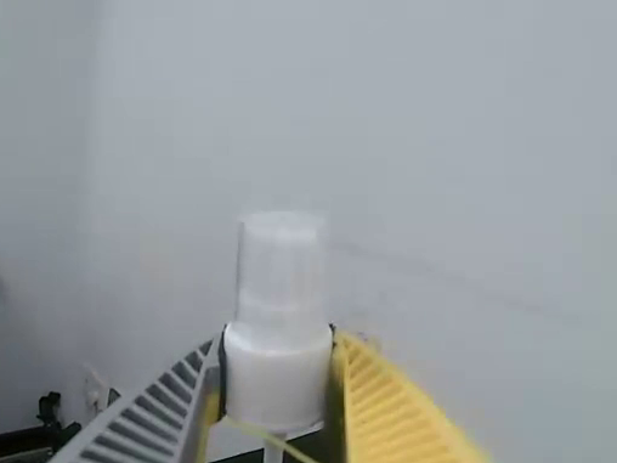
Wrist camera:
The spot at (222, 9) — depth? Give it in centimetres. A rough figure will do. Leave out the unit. 105
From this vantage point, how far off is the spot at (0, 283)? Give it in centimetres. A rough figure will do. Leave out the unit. 154
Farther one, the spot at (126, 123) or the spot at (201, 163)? spot at (126, 123)
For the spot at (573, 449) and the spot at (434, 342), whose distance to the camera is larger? spot at (434, 342)
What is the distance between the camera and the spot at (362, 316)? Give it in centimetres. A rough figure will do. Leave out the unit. 85
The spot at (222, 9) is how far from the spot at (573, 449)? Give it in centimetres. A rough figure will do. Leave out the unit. 92
